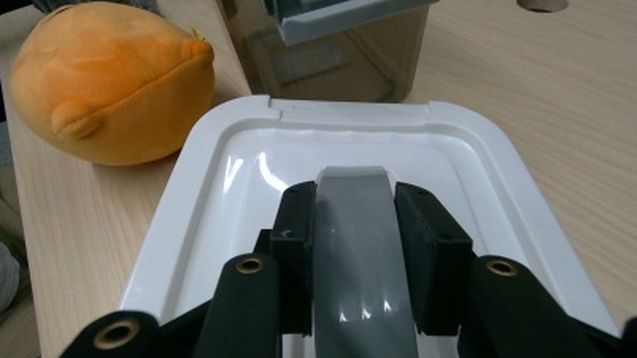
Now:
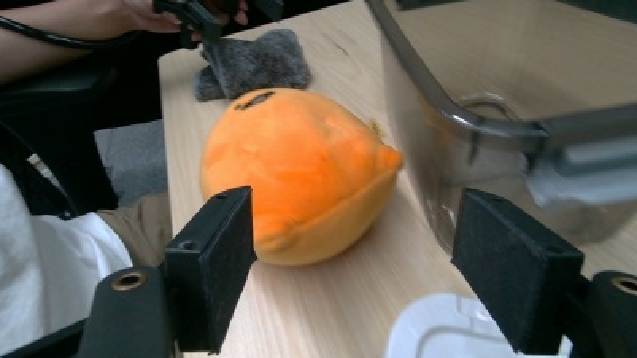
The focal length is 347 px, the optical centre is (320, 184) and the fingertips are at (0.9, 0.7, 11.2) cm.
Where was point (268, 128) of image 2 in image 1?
[66, 29]
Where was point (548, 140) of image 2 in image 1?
out of view
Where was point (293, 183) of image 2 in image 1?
[91, 71]
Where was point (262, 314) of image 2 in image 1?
[108, 212]
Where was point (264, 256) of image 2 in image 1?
[77, 144]
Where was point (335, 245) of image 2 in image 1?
[161, 135]
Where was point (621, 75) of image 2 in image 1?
out of view
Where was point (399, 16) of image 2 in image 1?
out of view
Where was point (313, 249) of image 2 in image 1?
[131, 134]
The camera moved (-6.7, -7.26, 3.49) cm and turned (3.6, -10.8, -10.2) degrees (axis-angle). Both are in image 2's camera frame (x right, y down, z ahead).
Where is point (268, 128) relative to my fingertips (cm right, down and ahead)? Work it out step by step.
Same point in image 1: (66, 29)
Lens distortion: small
Without the rotation = (66, 29) rotated by (-3.6, 10.8, 10.2) degrees = (184, 37)
Shift in y = 37 - 128 = -91 px
Pixels from centre = 37 - 184 = -147 px
Depth = (focal length * move down - pixels from centre * move ahead) / shift = (347 * (-7.26) - (-147) * 3.49) / (-91) = (-2519.22 - (-513.03)) / (-91) = -2006.19 / (-91) = 22.0 cm
Right of the camera = (x - centre x) * depth / focal length = (268 - 320) * 22.0 / 347 = -3.3 cm
Down from the camera = (y - centre y) * depth / focal length = (128 - 184) * 22.0 / 347 = -3.6 cm
Offset = (right, down, depth) - fingertips = (-3.3, -3.6, 22.0) - (0.9, 0.7, 11.2) = (-4.2, -4.3, 10.8) cm
Between the fingers? no
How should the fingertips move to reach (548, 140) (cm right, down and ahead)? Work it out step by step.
Same point in image 1: out of view, so can't triangulate
Depth ≈ 14.0 cm
Right of the camera = (x - centre x) * depth / focal length = (548 - 320) * 14.0 / 347 = 9.2 cm
Down from the camera = (y - centre y) * depth / focal length = (140 - 184) * 14.0 / 347 = -1.8 cm
Offset = (right, down, depth) - fingertips = (9.2, -1.8, 14.0) - (0.9, 0.7, 11.2) = (8.3, -2.5, 2.8) cm
Between the fingers? no
